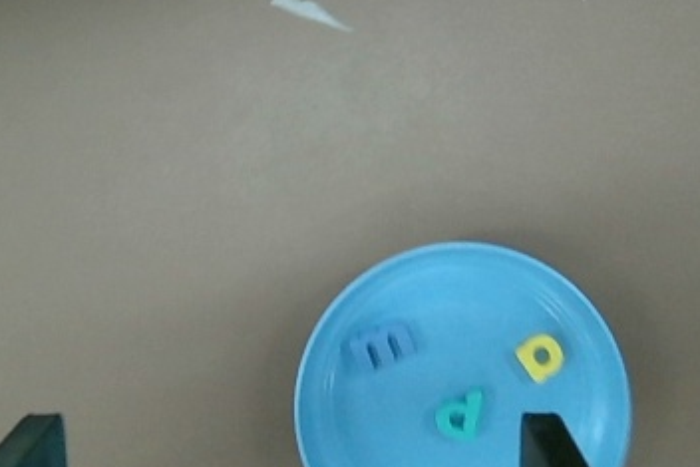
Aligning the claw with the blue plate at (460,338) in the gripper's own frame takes 8.0 centimetres right and 8.5 centimetres down.
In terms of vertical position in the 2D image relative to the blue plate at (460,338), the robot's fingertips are further down.
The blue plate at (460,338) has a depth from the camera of 46.8 centimetres.
